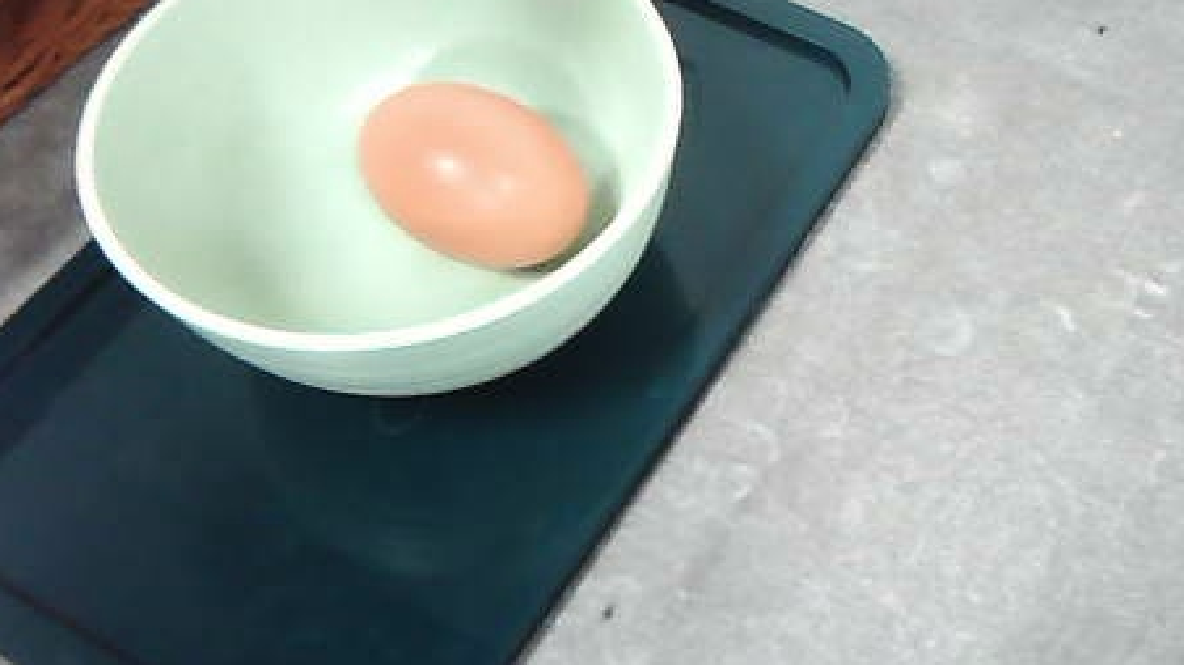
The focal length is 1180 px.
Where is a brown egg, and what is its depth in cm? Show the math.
Pixel: (470, 171)
Edge pixels: (359, 136), (585, 211)
Size in pixels = √((585 - 359)² + (211 - 136)²) = 238 px
True size ≈ 5.9 cm
Depth = focal length · true size / size in pixels = 1180 · 5.9 / 238 = 29.3 cm
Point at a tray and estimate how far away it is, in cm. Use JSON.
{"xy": [284, 579], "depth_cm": 27.6}
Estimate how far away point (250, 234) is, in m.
0.30
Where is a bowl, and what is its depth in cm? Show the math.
Pixel: (226, 200)
Edge pixels: (92, 88), (662, 202)
Size in pixels = √((662 - 92)² + (202 - 88)²) = 581 px
True size ≈ 13.4 cm
Depth = focal length · true size / size in pixels = 1180 · 13.4 / 581 = 27.2 cm
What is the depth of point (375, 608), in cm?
27.3
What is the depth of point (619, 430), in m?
0.30
